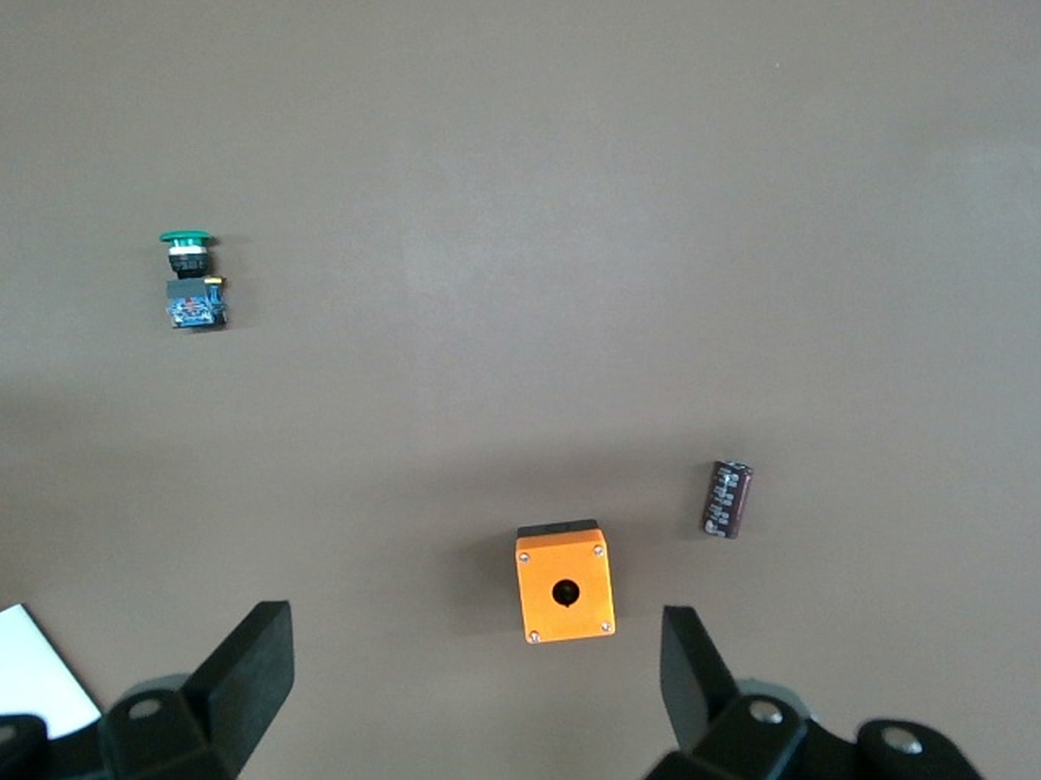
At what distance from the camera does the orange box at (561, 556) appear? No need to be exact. around 20 in
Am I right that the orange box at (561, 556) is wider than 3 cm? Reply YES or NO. YES
